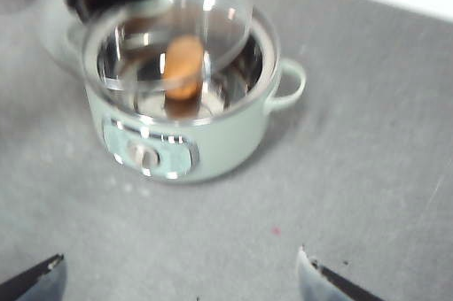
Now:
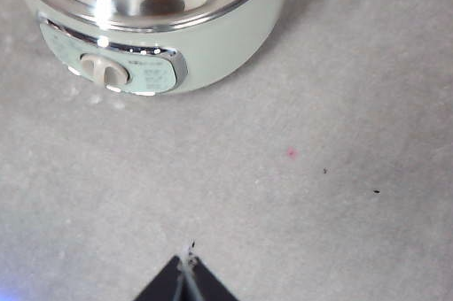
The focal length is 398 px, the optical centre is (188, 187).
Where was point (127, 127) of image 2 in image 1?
[150, 208]
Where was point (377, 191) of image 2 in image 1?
[346, 263]
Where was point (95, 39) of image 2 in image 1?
[139, 131]
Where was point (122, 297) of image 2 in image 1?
out of view
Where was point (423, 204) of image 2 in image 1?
[384, 273]
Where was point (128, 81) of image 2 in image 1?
[158, 163]
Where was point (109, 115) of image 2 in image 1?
[137, 199]
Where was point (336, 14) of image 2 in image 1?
[304, 140]
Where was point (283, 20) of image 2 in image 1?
[266, 143]
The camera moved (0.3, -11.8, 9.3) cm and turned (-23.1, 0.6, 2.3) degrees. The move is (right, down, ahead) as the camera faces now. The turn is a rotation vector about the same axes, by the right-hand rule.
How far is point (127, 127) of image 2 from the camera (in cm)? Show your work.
Match in image 1: (150, 208)
Lens distortion: small
Without the rotation = (150, 208) rotated by (23.1, -0.6, -2.3) degrees = (141, 43)
Shift in y = 43 - 127 = -84 px
Pixels from centre = 43 - 187 = -144 px
Depth = (focal length * move down - pixels from centre * move ahead) / shift = (398 * (-11.8) - (-144) * 9.3) / (-84) = (-4696.4 - (-1339.2)) / (-84) = -3357.2 / (-84) = 40.0 cm
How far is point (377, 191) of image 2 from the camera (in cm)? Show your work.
Match in image 1: (346, 263)
Lens distortion: small
Without the rotation = (346, 263) rotated by (23.1, -0.6, -2.3) degrees = (342, 94)
Shift in y = 94 - 191 = -97 px
Pixels from centre = 94 - 187 = -93 px
Depth = (focal length * move down - pixels from centre * move ahead) / shift = (398 * (-11.8) - (-93) * 9.3) / (-97) = (-4696.4 - (-864.9)) / (-97) = -3831.5 / (-97) = 39.5 cm
